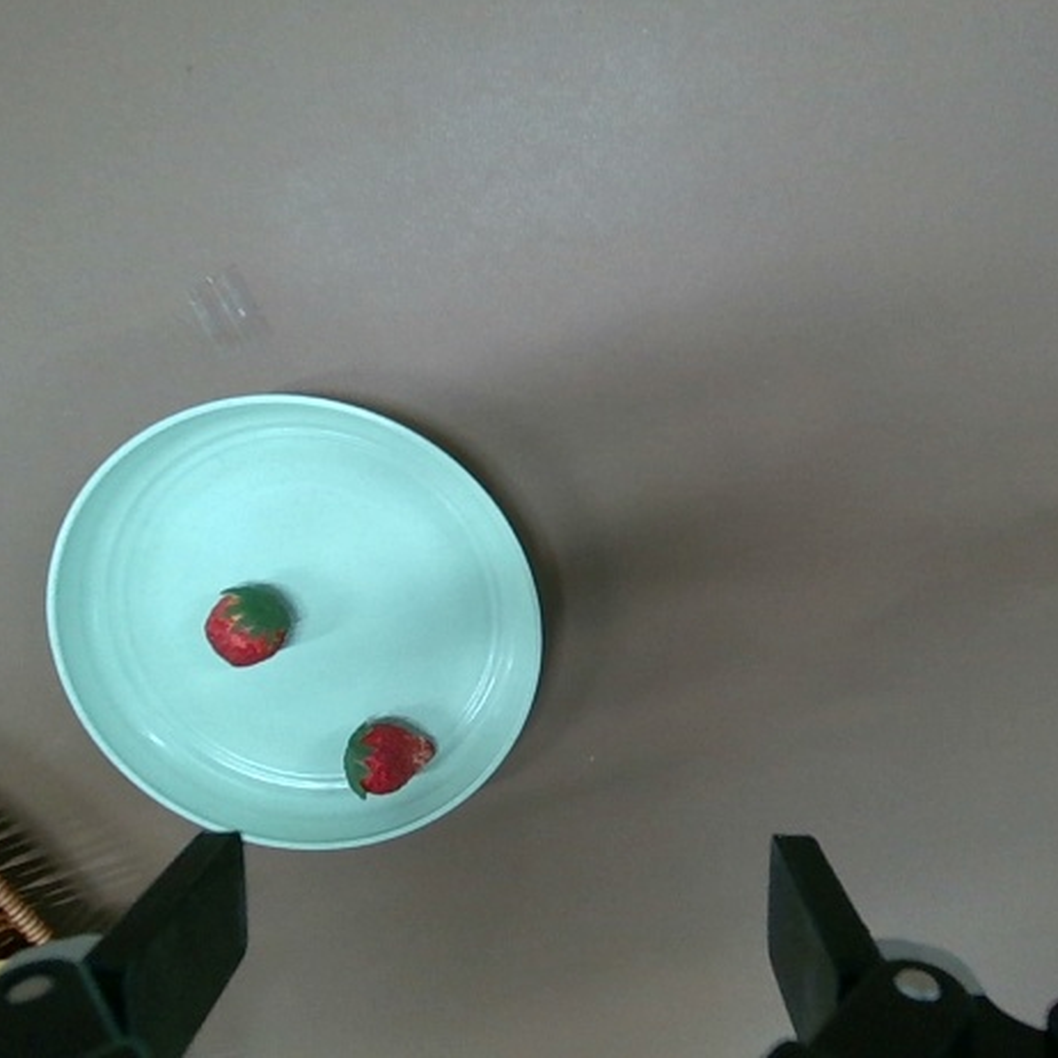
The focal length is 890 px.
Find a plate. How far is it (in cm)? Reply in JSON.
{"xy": [294, 509], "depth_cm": 36.3}
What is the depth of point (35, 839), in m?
0.41
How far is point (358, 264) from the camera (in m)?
0.34
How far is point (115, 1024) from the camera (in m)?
0.10
